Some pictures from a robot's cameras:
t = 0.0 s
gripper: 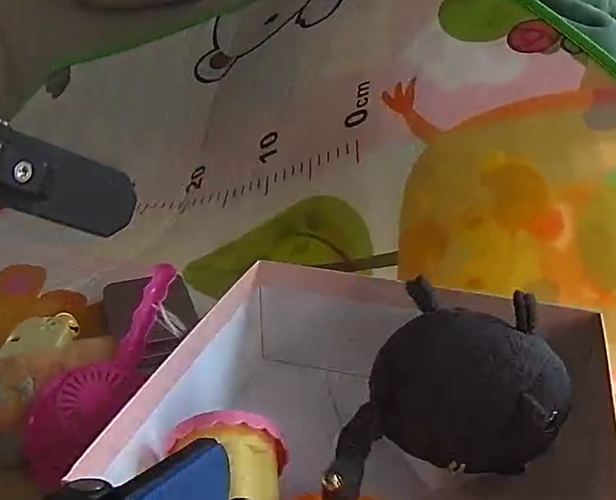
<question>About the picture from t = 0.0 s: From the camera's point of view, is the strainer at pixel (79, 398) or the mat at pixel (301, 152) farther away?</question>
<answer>mat</answer>
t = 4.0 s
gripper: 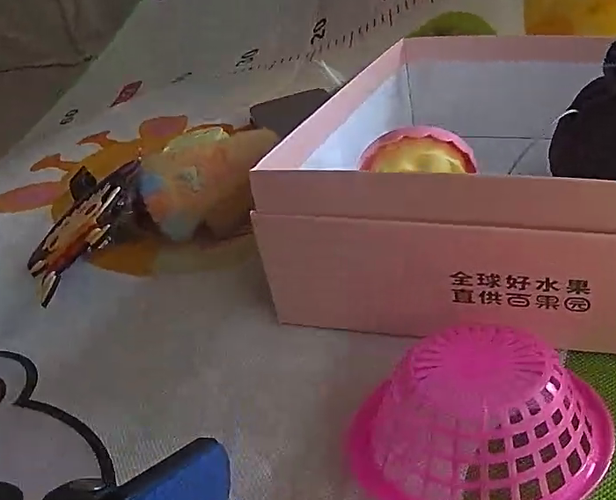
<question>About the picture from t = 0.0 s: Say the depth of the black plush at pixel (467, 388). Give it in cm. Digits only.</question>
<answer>25.4</answer>
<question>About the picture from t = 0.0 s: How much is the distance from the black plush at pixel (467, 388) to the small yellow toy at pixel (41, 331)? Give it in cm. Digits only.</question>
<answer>26.3</answer>
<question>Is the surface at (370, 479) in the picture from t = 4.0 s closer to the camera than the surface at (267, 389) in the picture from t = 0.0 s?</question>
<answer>Yes.</answer>
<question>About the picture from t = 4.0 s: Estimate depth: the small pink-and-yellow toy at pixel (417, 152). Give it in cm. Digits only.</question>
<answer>28.0</answer>
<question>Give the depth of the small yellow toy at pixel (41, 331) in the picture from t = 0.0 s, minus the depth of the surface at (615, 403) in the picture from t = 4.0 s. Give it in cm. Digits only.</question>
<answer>18.4</answer>
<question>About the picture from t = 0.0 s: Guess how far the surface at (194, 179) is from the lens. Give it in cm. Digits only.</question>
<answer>67.3</answer>
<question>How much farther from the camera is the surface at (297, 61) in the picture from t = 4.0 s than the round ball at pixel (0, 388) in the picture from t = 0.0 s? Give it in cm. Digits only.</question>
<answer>34.1</answer>
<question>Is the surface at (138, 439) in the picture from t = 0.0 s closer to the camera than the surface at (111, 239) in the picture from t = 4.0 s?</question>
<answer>Yes.</answer>
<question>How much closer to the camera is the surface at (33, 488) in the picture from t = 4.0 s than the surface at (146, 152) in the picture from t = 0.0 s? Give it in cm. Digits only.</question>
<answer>52.3</answer>
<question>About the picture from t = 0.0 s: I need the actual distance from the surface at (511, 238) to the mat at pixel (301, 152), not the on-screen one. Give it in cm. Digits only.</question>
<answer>21.8</answer>
